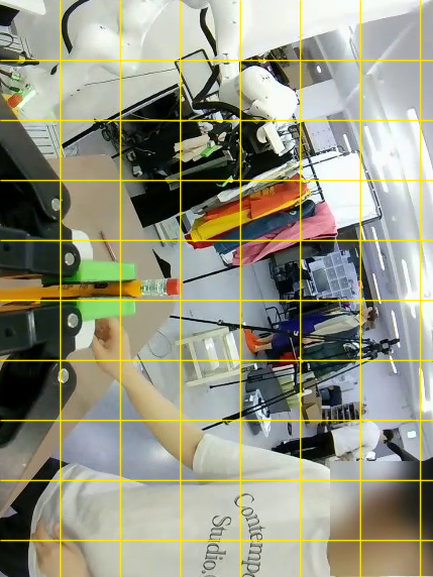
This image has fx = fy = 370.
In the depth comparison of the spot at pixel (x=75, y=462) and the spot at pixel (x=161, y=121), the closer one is the spot at pixel (x=75, y=462).
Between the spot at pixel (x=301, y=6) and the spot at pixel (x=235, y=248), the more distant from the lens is the spot at pixel (x=235, y=248).
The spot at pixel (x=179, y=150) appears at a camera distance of 7ft.
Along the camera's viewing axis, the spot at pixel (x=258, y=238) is 7ft out.
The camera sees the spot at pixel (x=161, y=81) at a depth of 6ft.
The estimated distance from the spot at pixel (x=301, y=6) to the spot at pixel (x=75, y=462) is 9ft.
